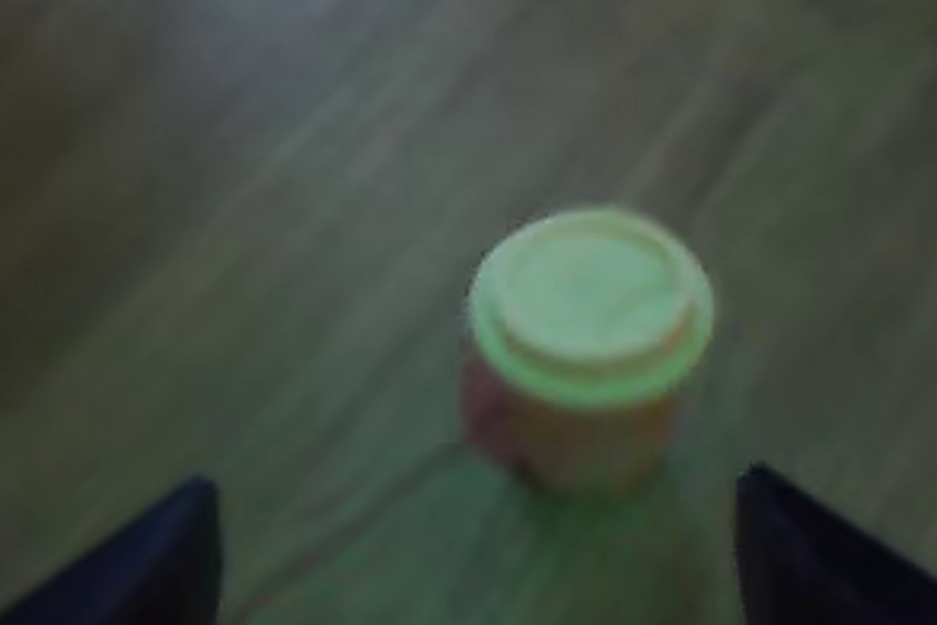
Tell me how wide the cup seen at (591, 307) is.
Answer: 36 mm
How far back from the lens is the cup seen at (591, 307)?
Answer: 217 mm
